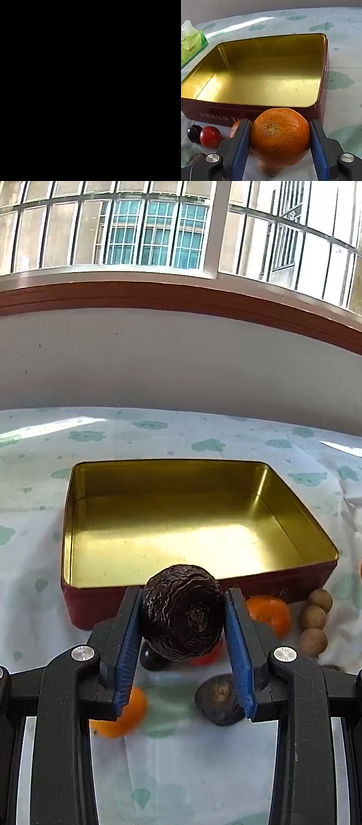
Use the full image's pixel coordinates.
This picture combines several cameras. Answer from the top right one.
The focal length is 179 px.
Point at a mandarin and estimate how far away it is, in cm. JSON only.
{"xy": [279, 137], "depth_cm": 10.2}
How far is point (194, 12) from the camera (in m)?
0.97
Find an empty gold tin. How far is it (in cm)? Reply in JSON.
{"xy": [252, 78], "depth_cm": 32.7}
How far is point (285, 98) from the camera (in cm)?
26.9
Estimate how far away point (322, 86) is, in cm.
20.4
